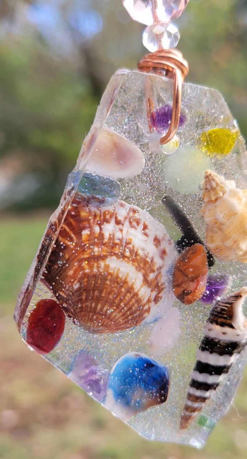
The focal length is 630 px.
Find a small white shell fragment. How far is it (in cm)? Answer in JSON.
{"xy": [115, 156], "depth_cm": 10.9}
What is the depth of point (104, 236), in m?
0.112
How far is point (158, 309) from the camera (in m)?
0.117
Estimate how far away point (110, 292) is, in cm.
11.2
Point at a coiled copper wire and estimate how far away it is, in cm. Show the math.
Position in the image: (170, 70)
Endpoints: (164, 49), (171, 139)
Apparent span = sqrt((171 - 164)^2 + (139 - 49)^2) = 90 px
Actual span ≈ 1.6 cm
Depth = focal length * actual span / apparent span = 630 * 1.6 / 90 = 11.2 cm
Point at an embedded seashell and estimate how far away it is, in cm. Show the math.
Position in the image: (110, 266)
Endpoints: (95, 197), (125, 329)
Apparent span = sqrt((125 - 95)^2 + (329 - 197)^2) = 135 px
Actual span ≈ 2.4 cm
Depth = focal length * actual span / apparent span = 630 * 2.4 / 135 = 11.2 cm
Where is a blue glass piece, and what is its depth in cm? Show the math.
Position in the image: (139, 382)
Endpoints: (110, 373), (168, 390)
Apparent span = sqrt((168 - 110)^2 + (390 - 373)^2) = 60 px
Actual span ≈ 1.1 cm
Depth = focal length * actual span / apparent span = 630 * 1.1 / 60 = 11.6 cm
